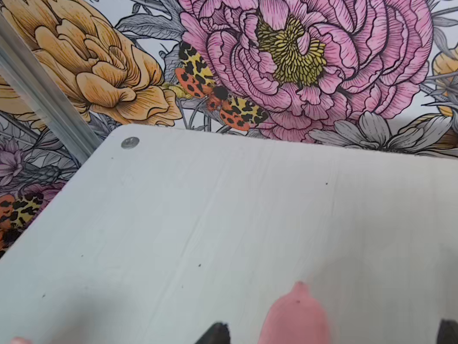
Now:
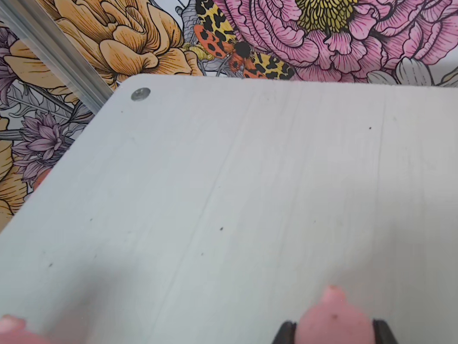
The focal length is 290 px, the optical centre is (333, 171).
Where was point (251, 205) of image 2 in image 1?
[225, 246]
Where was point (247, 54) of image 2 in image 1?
[224, 97]
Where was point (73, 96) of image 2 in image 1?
[41, 122]
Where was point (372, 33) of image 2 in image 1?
[339, 89]
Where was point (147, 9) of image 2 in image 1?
[130, 50]
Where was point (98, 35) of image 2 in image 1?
[76, 67]
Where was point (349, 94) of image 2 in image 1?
[311, 154]
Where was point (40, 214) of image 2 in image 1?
[33, 250]
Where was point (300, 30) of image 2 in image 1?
[275, 81]
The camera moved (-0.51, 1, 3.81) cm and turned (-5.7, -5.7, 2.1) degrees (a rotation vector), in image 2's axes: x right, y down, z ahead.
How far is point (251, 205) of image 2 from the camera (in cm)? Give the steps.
In image 1: (225, 246)
Lens distortion: small, but non-square pixels can throw off triangulation
Depth: about 13.5 cm
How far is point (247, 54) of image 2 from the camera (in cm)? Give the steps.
In image 1: (224, 97)
Lens distortion: small, but non-square pixels can throw off triangulation
Depth: about 43.8 cm
